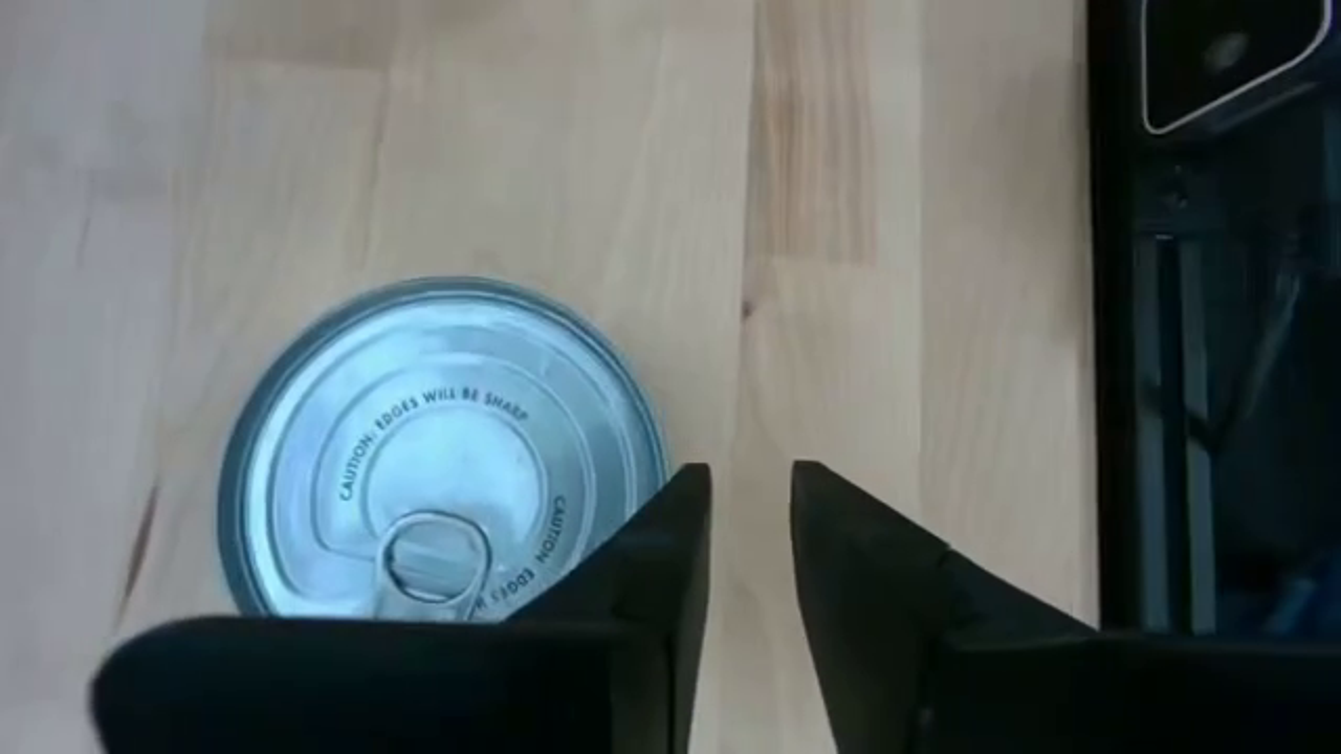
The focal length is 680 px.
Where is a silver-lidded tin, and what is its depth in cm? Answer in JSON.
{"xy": [445, 459], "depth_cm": 12.9}
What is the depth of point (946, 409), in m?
0.173
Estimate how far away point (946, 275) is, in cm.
17.7
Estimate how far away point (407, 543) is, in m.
0.128
